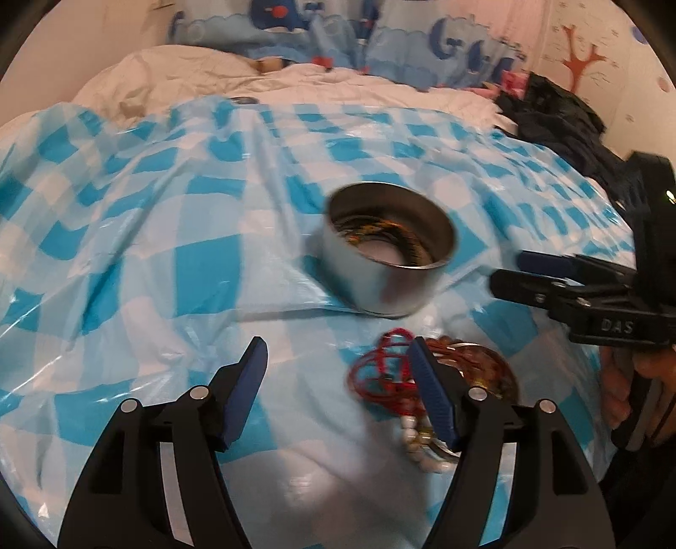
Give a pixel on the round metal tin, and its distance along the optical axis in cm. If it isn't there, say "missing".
(x=390, y=249), 21.7 cm
